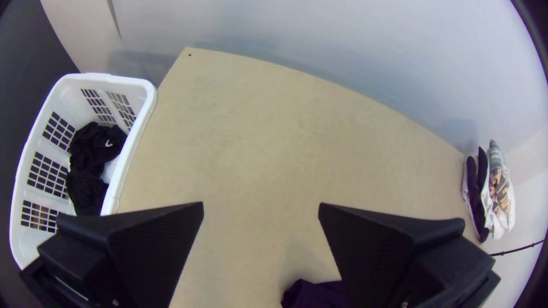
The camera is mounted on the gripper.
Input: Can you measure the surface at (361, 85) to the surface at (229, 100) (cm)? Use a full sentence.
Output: As the crow flies, the surface at (361, 85) to the surface at (229, 100) is 40.6 cm.
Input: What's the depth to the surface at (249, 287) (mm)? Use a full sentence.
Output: The z-distance from the camera to the surface at (249, 287) is 243 mm.
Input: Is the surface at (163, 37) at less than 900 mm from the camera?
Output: Yes
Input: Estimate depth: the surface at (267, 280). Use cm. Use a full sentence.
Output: In camera coordinates, the surface at (267, 280) has a depth of 25.0 cm.
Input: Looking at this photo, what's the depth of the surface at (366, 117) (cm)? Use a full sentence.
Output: Measured from the camera, the surface at (366, 117) is 37.9 cm away.
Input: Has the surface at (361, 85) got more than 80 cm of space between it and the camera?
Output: No
